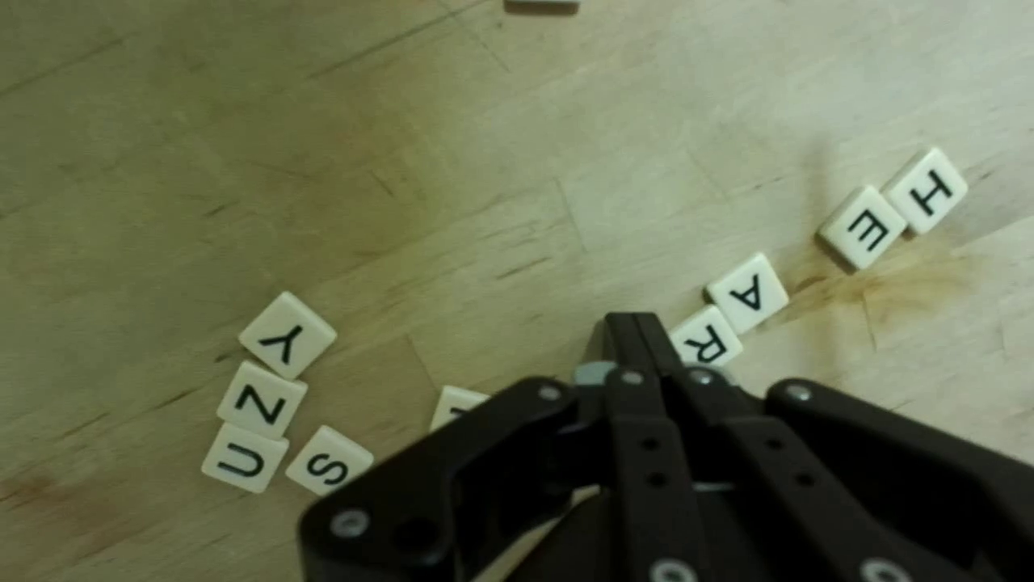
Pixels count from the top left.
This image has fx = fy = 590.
the tile at (288, 334) how wide
Tell me briefly.
It measures about 19 millimeters.
How far off is the tile at (288, 334) from whoever took this picture? Tell me briefly.
It's 160 millimeters away.
